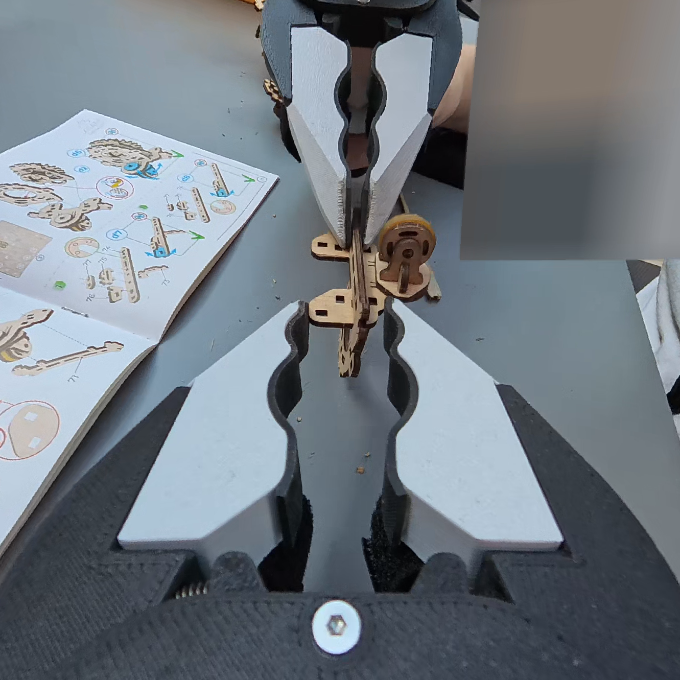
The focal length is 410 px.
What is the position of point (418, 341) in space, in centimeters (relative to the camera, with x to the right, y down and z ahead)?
(2.1, 0.0, 10.9)

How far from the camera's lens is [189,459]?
0.078 m

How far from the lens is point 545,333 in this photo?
0.245 meters

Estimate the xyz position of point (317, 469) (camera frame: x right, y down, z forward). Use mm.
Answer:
(-9, 54, 173)

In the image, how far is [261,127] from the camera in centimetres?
31.8

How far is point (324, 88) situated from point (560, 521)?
0.178m

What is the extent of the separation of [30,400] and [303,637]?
0.156 metres

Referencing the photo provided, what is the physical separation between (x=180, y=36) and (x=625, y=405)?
46.5 cm

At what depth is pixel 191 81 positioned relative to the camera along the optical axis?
33.7 centimetres

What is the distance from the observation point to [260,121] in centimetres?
32.4

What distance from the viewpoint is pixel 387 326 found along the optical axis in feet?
0.410

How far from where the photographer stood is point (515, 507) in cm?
6.7

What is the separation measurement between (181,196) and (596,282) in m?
0.282

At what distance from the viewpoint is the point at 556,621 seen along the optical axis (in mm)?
53

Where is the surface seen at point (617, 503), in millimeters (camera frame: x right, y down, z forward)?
(46, 27, 67)

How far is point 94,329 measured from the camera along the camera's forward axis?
0.612 feet

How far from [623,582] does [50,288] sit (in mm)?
232
